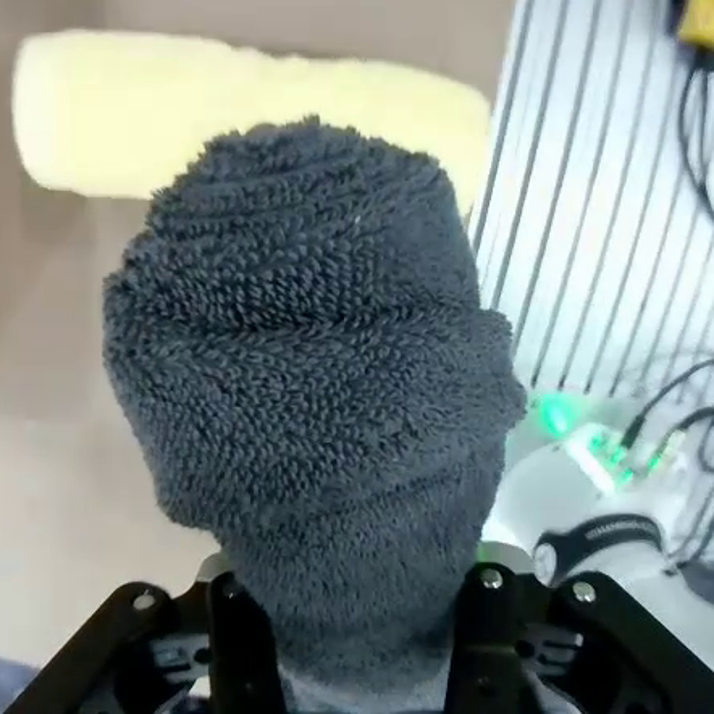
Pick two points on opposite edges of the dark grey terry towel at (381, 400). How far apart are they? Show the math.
Physical size ≈ 6.2 cm
Endpoints: (156, 490), (507, 351)
Size in the image = √((507 - 156)² + (490 - 351)²) = 378 px
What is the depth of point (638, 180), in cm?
46.7
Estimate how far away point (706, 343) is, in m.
0.546
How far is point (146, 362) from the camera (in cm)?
8.3
